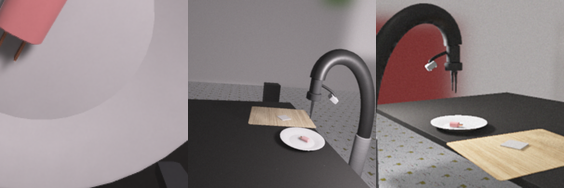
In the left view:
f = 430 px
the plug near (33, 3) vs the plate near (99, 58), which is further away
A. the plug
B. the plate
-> B
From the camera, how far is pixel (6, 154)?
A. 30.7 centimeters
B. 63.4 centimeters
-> A
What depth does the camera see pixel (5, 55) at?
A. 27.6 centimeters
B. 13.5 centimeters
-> A
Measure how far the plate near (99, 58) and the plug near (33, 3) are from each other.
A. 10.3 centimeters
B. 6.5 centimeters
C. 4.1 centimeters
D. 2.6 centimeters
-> B
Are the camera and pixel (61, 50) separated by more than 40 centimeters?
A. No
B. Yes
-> A
